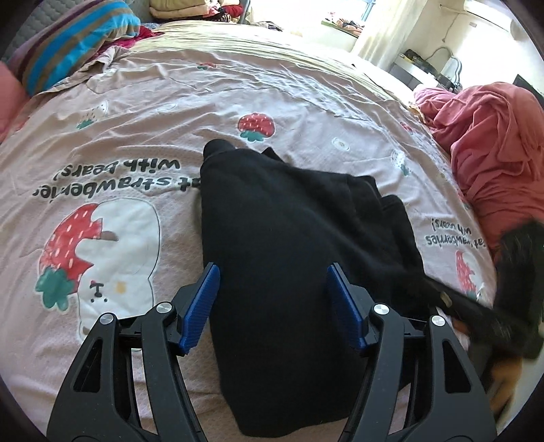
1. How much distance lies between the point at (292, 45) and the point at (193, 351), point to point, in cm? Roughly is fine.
117
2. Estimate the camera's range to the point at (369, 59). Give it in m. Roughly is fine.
1.91
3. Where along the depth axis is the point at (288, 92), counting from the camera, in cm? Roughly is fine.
38
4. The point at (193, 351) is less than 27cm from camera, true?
Yep.
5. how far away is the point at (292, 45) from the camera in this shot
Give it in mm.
784
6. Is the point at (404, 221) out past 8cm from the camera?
Yep.
